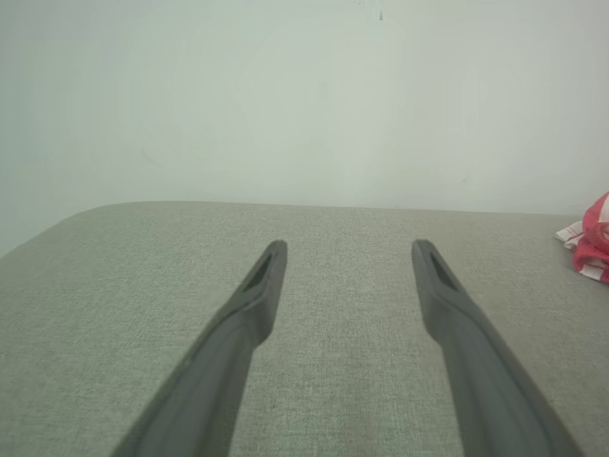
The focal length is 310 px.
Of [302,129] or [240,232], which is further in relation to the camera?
[302,129]

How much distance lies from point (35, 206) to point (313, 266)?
0.65m

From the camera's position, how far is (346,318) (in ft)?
0.78

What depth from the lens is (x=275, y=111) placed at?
54.6 cm

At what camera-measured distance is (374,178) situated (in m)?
0.58

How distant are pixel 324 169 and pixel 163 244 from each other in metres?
0.33

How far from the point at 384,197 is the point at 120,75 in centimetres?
49.9

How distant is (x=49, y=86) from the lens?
21.66 inches

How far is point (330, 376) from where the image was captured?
197mm

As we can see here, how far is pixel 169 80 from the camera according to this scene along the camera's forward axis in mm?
538

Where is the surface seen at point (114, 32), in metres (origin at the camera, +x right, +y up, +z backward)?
(-0.294, 0.306, -0.510)

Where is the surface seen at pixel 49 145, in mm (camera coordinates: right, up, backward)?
(-457, 150, -598)

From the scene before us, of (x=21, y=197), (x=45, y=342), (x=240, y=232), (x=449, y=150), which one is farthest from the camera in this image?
(x=21, y=197)

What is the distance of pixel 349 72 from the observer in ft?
1.67

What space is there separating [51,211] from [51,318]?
513 mm

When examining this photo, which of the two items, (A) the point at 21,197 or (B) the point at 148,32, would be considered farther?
(A) the point at 21,197

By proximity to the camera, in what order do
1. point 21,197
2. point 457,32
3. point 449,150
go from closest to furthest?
point 457,32 < point 449,150 < point 21,197

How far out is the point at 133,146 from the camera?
0.59 meters

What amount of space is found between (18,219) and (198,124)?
0.44 m

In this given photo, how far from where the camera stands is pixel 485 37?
1.516ft

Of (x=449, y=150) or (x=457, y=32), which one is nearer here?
(x=457, y=32)

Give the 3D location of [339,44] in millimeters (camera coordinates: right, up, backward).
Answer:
(56, 294, -492)

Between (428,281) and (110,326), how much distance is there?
251 mm
